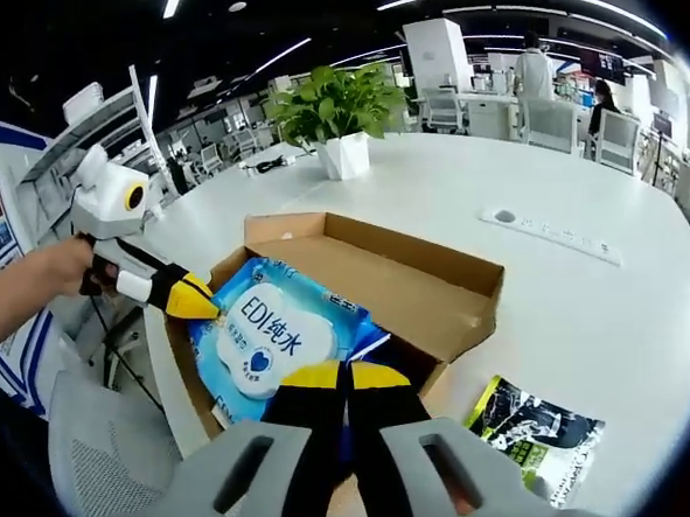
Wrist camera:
Input: Quick one: depth of the pack seen at (270,340)?
A) 0.090 m B) 0.154 m C) 0.053 m
Output: B) 0.154 m
Input: I want to know how far the potted plant seen at (339,123) is from the camera.
A) 1.106 m B) 0.557 m C) 0.141 m D) 0.280 m
Output: B) 0.557 m
Input: Please report the distance between the lens and the surface at (460,141).
A) 0.551 m B) 0.775 m C) 0.392 m D) 1.089 m
Output: B) 0.775 m
Input: How far is the surface at (536,244) from me, looking through this camera?
A) 0.544 m B) 0.304 m C) 0.170 m D) 0.095 m
Output: B) 0.304 m
Input: How far away from the viewer does the surface at (380,223) sit?
A) 0.265 m B) 0.455 m C) 0.154 m
Output: B) 0.455 m
Input: How far is the surface at (460,141) away from the pack seen at (270,340)?
A) 2.470 m B) 0.926 m C) 4.033 m D) 1.512 m
Output: B) 0.926 m
Input: How much further from the camera does the surface at (250,158) appear to be than the surface at (518,372)?
A) 2.498 m B) 4.749 m C) 1.314 m
Output: C) 1.314 m
Input: I'm wondering how far the potted plant seen at (339,123) is from the surface at (536,244).
A) 1.128 m B) 0.518 m C) 0.238 m
Output: B) 0.518 m
